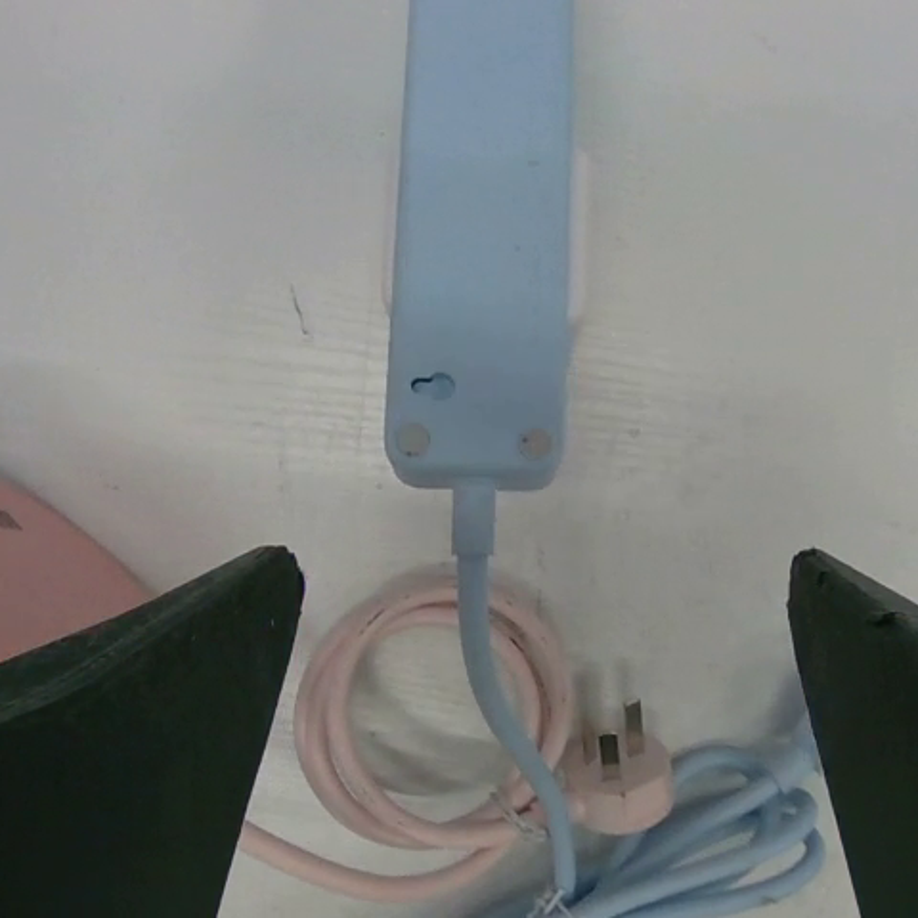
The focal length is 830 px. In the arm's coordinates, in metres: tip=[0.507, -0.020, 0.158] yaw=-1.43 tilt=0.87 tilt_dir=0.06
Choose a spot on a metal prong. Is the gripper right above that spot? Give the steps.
Metal prong: pixel (632, 708)
Going straight down, the gripper lands at: (522, 509)
Offset right in the image ~ 0.040 m
Offset up in the image ~ -0.072 m
Image right, in the arm's axes = (cos(yaw), sin(yaw)) = (cos(-1.43), sin(-1.43)) = (0.140, -0.990)
Image up, in the arm's axes = (-sin(yaw), cos(yaw)) = (0.990, 0.140)
Move = offset right * image right + offset up * image up = 0.040 * (0.140, -0.990) + (-0.072) * (0.990, 0.140) = (-0.066, -0.050) m
Target = tip + move = (0.507, -0.020) + (-0.066, -0.050) = (0.441, -0.070) m
Length of the move = sqrt((-0.066)**2 + (-0.050)**2) = 0.083 m
Lined up (within 0.02 m)? 0.083 >= 0.02, so no
